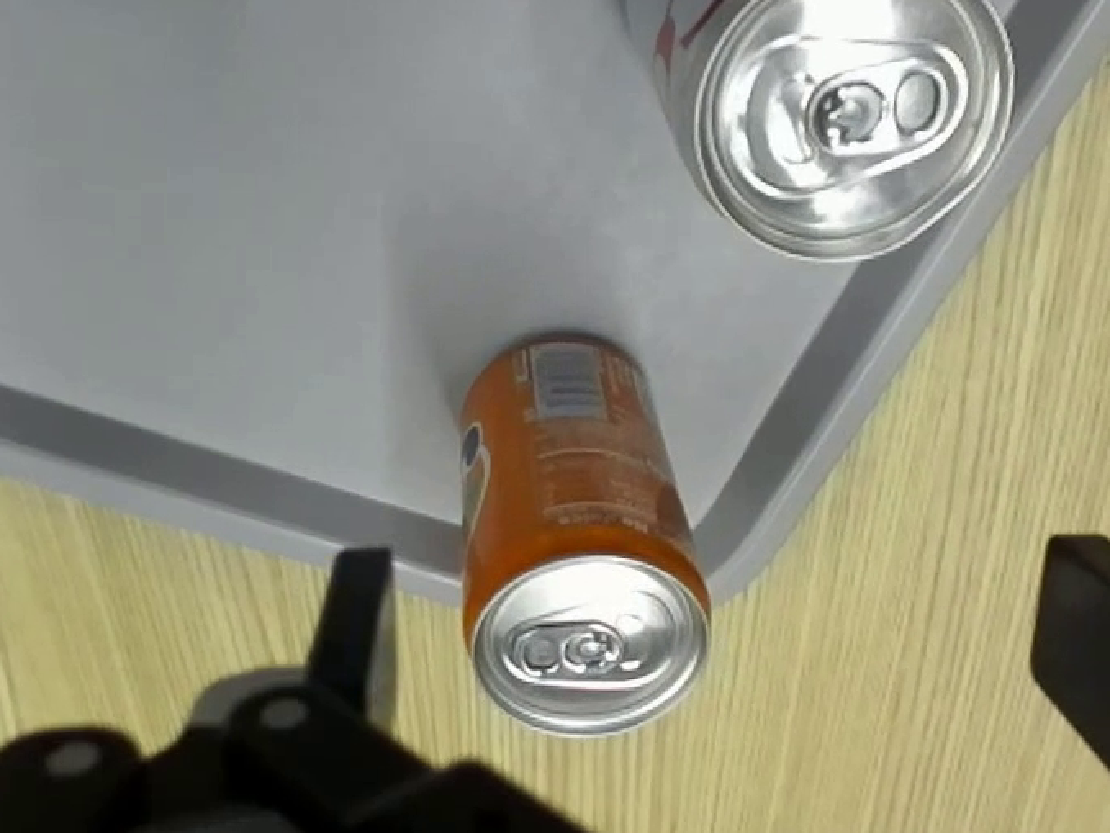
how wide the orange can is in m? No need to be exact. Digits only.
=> 0.05
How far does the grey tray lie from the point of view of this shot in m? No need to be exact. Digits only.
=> 0.32
